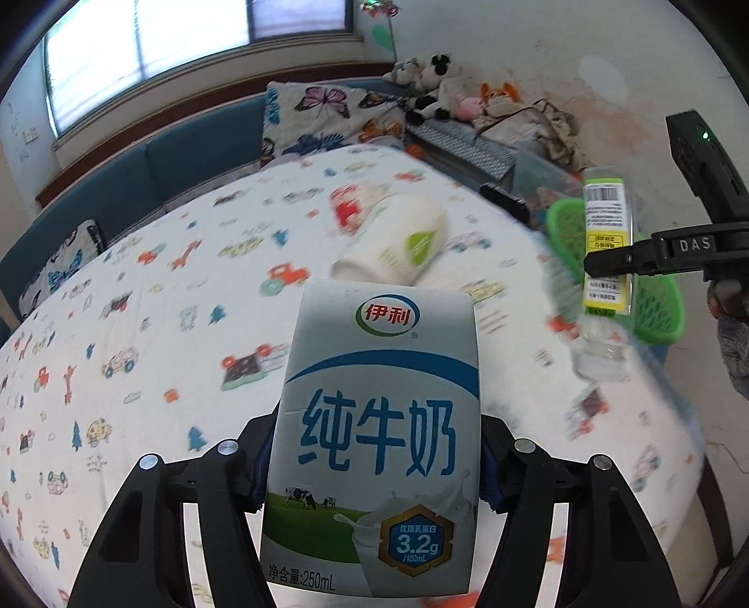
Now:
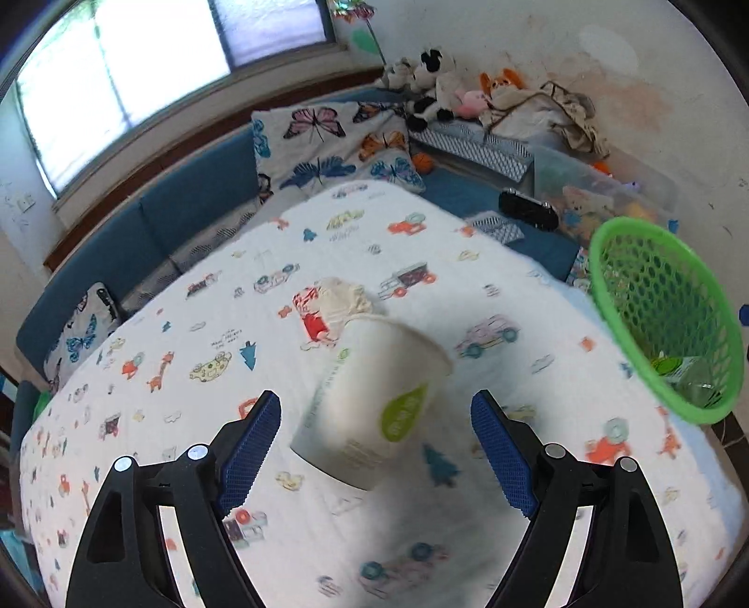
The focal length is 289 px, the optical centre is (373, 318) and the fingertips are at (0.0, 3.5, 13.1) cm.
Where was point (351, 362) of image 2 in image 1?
[387, 212]
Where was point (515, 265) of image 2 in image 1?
[490, 210]
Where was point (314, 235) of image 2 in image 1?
[334, 173]
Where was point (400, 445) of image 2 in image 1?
[414, 271]
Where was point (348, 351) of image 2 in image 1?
[383, 208]
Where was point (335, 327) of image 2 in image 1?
[365, 209]
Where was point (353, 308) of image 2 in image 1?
[380, 199]
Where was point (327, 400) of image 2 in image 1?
[362, 240]
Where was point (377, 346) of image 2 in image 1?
[404, 206]
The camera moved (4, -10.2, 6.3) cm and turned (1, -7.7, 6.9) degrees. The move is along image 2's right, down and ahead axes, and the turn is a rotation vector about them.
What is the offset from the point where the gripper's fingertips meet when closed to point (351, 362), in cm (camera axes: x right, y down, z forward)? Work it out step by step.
Match in image 1: (387, 212)
Lens distortion: small
With the camera's turn undone = (387, 212) rotated by (-1, 7.7, -6.9) degrees = (413, 213)
Shift in y = 213 - 362 = -149 px
Pixels from centre = 213 - 318 = -105 px
Depth = (focal length * move down - pixels from centre * move ahead) / shift = (289 * (-10.2) - (-105) * 6.3) / (-149) = (-2947.8 - (-661.5)) / (-149) = -2286.3 / (-149) = 15.3 cm
Right of the camera = (x - centre x) * depth / focal length = (351 - 373) * 15.3 / 289 = -1.2 cm
Down from the camera = (y - centre y) * depth / focal length = (362 - 318) * 15.3 / 289 = 2.3 cm
Offset = (right, down, depth) - fingertips = (-1.2, 2.3, 15.3) - (0.0, 3.5, 13.1) = (-1.2, -1.2, 2.2) cm
Between the fingers? no
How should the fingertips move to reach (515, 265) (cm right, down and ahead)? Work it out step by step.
Match in image 1: (490, 210)
Lens distortion: too large to triangulate
Estimated depth: about 24.0 cm
Right of the camera: about 13.1 cm
Down from the camera: about -4.8 cm
Offset = (right, down, depth) - fingertips = (13.1, -4.8, 24.0) - (0.0, 3.5, 13.1) = (13.1, -8.3, 10.9) cm
Between the fingers? no
